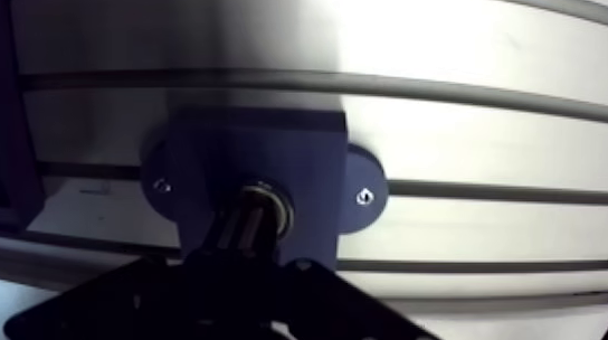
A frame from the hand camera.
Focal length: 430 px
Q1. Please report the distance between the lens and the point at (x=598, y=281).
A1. Looks like 23.0 centimeters.

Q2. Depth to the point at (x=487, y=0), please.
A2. Looks like 16.1 centimeters.

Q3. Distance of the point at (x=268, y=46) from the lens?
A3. Estimated at 17.6 centimeters.

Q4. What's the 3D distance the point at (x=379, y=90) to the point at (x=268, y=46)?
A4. Estimated: 5.3 centimeters.

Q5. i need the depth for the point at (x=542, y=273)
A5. It's roughly 22.8 centimeters from the lens.

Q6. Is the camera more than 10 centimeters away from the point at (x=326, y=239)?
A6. Yep.

